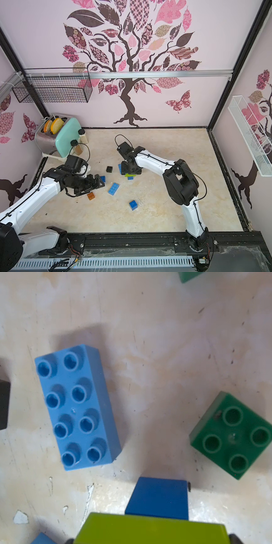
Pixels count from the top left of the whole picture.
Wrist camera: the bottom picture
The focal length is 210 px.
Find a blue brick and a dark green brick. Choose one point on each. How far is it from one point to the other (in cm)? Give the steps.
Blue brick: at (158, 497), depth ≈ 12.0 cm
Dark green brick: at (234, 436), depth ≈ 10.8 cm
Gap across the image ≈ 5.1 cm
Depth gap = 12.0 − 10.8 = 1.2 cm
Straight-line distance = √(gap across the image² + depth gap²) = √(5.1² + 1.2²) = 5.2 cm
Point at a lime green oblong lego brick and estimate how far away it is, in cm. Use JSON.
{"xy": [153, 540], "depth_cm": 8.5}
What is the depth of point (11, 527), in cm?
16.8
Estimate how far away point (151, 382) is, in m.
0.129
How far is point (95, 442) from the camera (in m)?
0.121
